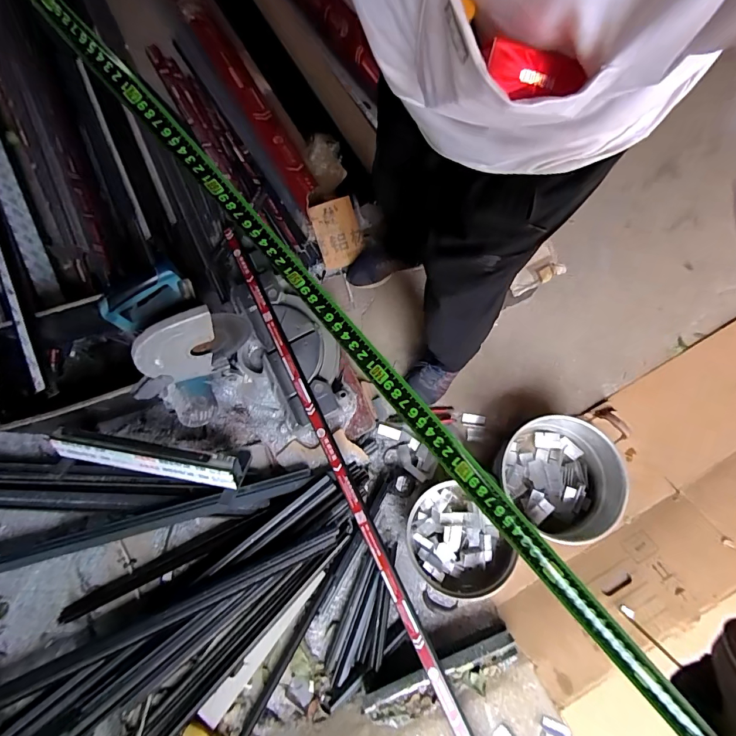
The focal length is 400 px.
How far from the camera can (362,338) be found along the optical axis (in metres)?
0.315

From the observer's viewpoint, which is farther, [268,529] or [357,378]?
[357,378]

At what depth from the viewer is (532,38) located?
0.195 m

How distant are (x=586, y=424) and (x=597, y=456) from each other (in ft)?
0.291

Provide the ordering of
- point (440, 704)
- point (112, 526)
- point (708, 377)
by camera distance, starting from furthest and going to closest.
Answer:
point (708, 377), point (112, 526), point (440, 704)

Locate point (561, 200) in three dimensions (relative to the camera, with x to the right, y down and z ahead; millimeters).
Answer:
(230, -199, 471)

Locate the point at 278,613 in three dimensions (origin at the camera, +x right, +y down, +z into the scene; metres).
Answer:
(-0.232, 0.636, 1.032)

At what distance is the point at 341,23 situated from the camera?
1.422 meters

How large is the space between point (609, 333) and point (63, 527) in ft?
5.550

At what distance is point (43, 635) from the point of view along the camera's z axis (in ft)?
3.487

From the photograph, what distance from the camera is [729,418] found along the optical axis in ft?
3.791

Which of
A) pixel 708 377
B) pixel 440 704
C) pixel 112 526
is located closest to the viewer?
pixel 440 704

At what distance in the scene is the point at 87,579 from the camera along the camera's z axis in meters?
1.101

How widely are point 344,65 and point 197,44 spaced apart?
574 millimetres

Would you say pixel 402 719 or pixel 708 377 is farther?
pixel 708 377

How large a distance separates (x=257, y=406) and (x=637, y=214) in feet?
4.410

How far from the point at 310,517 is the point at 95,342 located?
863 millimetres

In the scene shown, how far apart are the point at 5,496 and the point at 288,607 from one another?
0.863m

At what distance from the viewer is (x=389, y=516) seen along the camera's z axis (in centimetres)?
110.0

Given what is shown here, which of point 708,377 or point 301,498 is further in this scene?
point 708,377

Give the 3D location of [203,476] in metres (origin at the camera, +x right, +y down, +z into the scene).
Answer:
(-0.427, 0.280, 1.029)

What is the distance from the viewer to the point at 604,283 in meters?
1.256

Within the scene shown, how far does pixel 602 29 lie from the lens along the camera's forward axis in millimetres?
168
